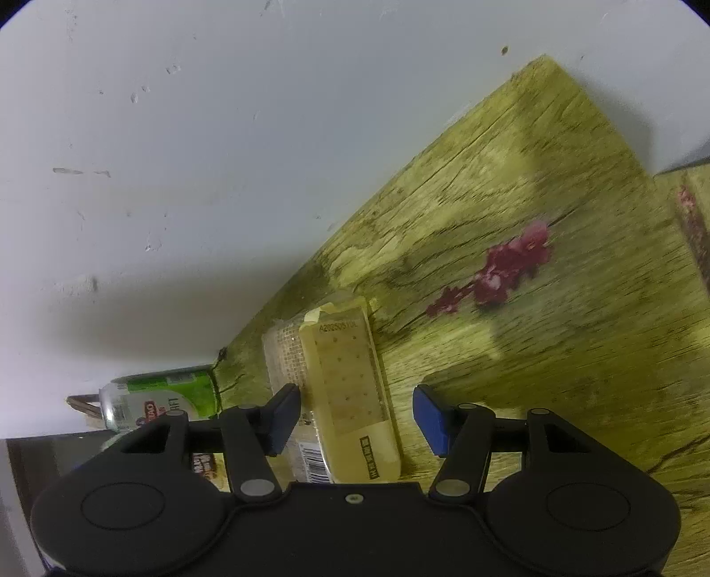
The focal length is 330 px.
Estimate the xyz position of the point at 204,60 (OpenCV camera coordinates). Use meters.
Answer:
(-0.047, -0.077, 0.072)

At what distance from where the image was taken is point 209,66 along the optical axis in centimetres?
7.5

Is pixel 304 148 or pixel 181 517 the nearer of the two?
pixel 181 517

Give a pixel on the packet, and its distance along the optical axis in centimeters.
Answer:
(351, 400), 14.4 centimeters

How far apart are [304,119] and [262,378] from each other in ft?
0.80

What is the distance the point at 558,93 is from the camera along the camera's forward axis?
9.7 centimetres

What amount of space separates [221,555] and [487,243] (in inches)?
5.51

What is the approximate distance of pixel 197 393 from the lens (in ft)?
1.29

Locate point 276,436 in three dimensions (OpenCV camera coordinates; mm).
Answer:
(-28, 43, 107)

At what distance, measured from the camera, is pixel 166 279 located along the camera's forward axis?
0.19 m

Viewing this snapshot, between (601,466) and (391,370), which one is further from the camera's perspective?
(391,370)

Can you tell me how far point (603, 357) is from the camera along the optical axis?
9.8cm

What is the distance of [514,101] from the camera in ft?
0.37

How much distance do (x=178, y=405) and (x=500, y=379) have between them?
15.18 inches

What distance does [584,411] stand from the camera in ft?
0.34

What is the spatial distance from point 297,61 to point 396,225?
0.10 meters

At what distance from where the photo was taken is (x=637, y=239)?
0.279 feet
